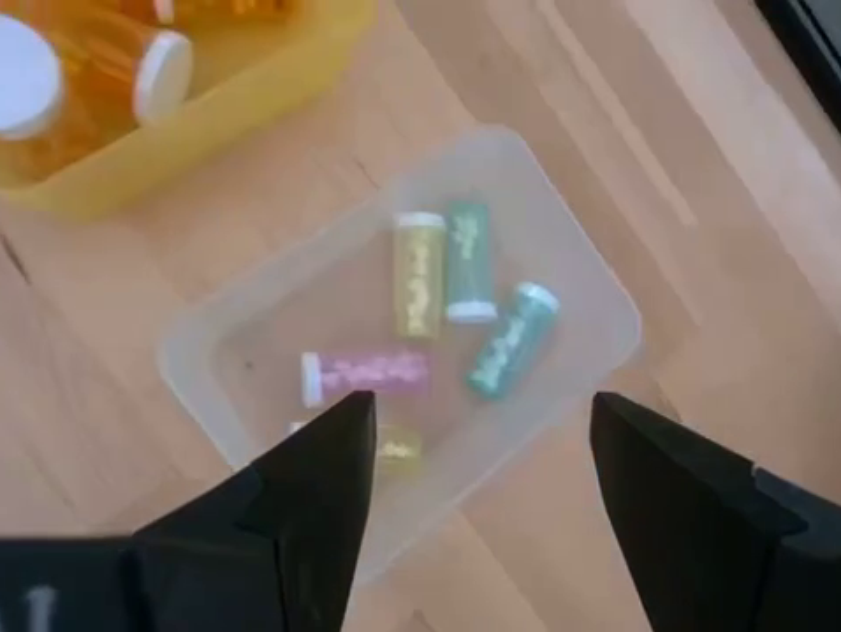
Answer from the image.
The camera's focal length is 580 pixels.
Prompt: Which side of the image would the pale teal bottle at pixel (509, 352) move toward on its way to the white cap at pixel (162, 87), the left or the right?
Response: left

Prompt: Answer up or down. In the frame, which way is the pale teal bottle at pixel (509, 352) from the white cap at pixel (162, 87)?
Response: down

